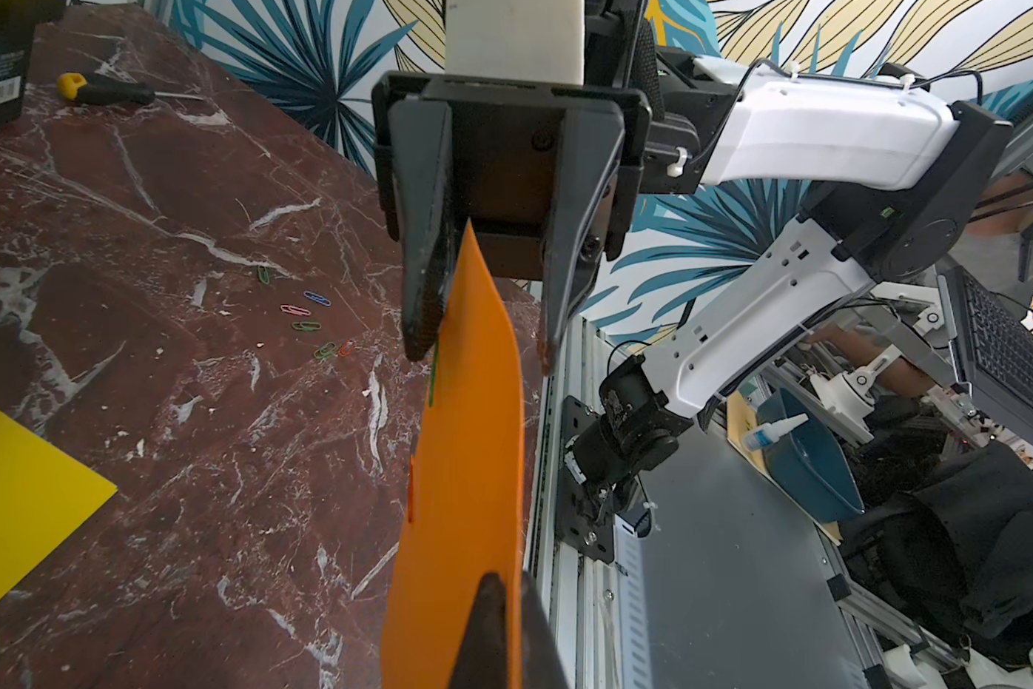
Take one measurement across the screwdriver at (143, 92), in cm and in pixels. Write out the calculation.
Physical span: about 15.5 cm
Endpoints: (58, 86), (202, 97)
Apparent span = sqrt((202 - 58)^2 + (97 - 86)^2) = 144 px
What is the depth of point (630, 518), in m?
0.58
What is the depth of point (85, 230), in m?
0.41
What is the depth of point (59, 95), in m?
0.48
